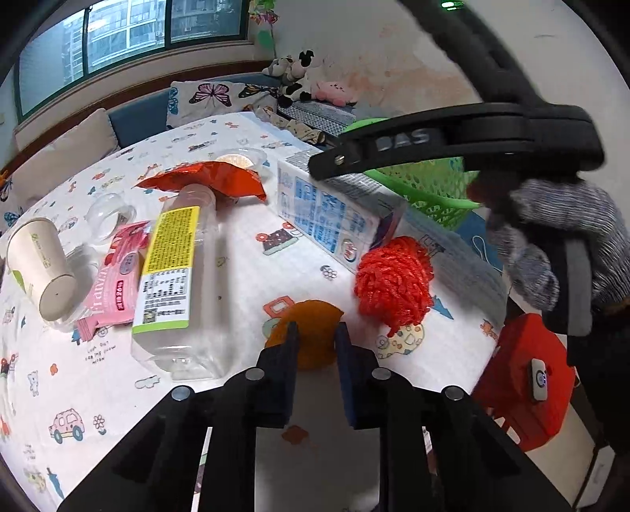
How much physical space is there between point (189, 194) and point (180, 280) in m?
0.094

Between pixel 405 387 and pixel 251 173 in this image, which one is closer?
pixel 405 387

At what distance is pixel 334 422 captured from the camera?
0.125 m

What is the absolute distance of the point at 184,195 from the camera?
17.3 centimetres

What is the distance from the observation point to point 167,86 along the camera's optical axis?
0.906m

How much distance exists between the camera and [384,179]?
28.0cm

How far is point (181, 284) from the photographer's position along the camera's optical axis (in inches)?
4.51

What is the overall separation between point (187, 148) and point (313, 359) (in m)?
0.410

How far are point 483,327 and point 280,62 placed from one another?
1546 mm

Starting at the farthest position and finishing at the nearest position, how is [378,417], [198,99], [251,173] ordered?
[198,99]
[251,173]
[378,417]

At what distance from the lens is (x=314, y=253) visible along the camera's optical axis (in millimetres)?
211

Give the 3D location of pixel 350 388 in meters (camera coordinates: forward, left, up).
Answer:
(0.077, -0.013, -0.042)

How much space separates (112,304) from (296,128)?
1.131m

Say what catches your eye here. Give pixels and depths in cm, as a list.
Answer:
- orange peel [310,331]: 13.9 cm
- tabletop [236,252]: 20.4 cm

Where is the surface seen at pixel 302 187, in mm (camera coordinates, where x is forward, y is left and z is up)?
(186, 9, 64)

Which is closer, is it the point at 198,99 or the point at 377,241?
the point at 377,241

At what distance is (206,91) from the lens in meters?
0.851

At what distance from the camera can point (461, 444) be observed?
0.042 meters
